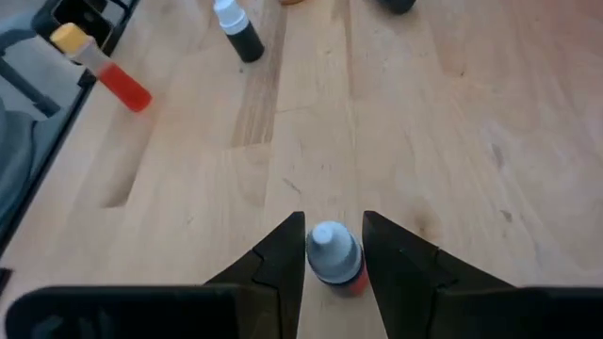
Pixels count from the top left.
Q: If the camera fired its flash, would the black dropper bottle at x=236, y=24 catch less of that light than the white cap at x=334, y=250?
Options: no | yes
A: yes
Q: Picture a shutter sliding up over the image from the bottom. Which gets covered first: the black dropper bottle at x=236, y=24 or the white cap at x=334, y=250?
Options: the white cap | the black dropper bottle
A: the white cap
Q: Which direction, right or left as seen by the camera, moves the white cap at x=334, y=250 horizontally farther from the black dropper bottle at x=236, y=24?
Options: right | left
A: right
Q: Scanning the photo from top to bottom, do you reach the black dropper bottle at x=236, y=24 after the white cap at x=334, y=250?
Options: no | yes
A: no
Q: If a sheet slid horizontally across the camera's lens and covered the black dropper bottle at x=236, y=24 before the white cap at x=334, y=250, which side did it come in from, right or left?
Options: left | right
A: left
